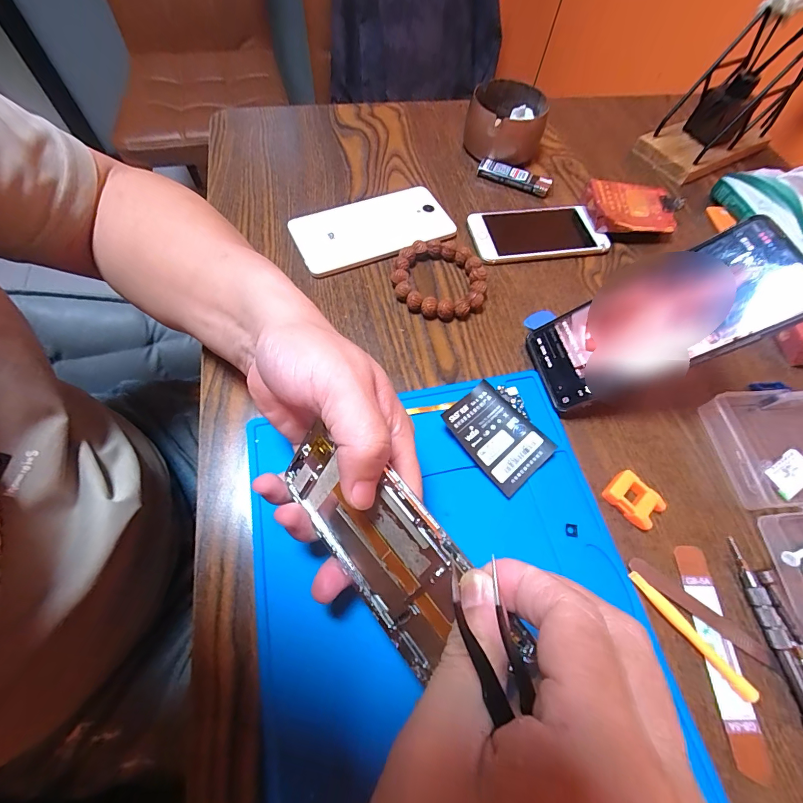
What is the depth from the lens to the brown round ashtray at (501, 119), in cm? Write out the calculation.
Edges: (506, 79), (506, 163)
Real size across the view ≈ 9.6 cm
Apparent size = 163 − 79 = 84 px
Focal length ≈ 380 px
Distance = focal length × real size / apparent size = 380 × 9.6 / 84 = 43.4 cm
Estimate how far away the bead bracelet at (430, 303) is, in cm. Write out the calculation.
Edges: (390, 281), (486, 281)
Real size across the view ≈ 8.6 cm
Apparent size = 486 − 390 = 96 px
Distance = focal length × real size / apparent size = 380 × 8.6 / 96 = 34.0 cm
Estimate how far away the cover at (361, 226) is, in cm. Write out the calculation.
Edges: (298, 250), (442, 208)
Real size across the view ≈ 14.6 cm
Apparent size = √((442 − 298)² + (250 − 208)²) = 150 px
Distance = focal length × real size / apparent size = 380 × 14.6 / 150 = 37.0 cm
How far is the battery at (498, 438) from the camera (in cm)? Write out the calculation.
Edges: (460, 399), (533, 474)
Real size across the view ≈ 7.5 cm
Apparent size = √((533 − 460)² + (474 − 399)²) = 105 px
Distance = focal length × real size / apparent size = 380 × 7.5 / 105 = 27.1 cm
